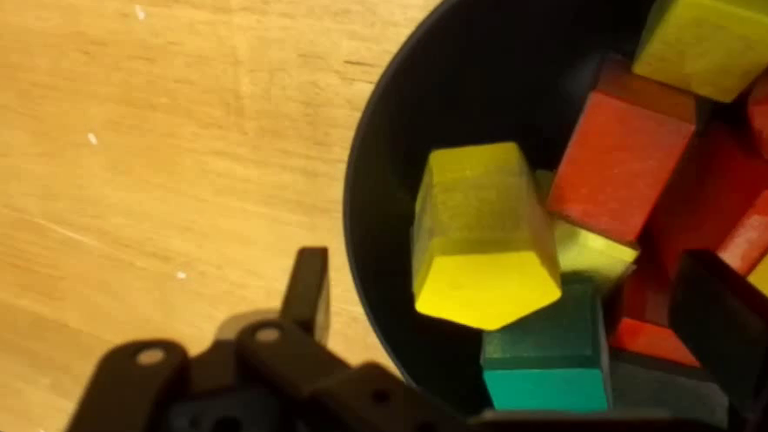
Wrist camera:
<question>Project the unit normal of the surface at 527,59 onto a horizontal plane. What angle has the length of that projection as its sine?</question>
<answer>43°</answer>
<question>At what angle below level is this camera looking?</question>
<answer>52°</answer>
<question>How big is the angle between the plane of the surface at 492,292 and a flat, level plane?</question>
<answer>22°</answer>
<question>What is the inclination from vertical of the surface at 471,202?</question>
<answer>15°</answer>
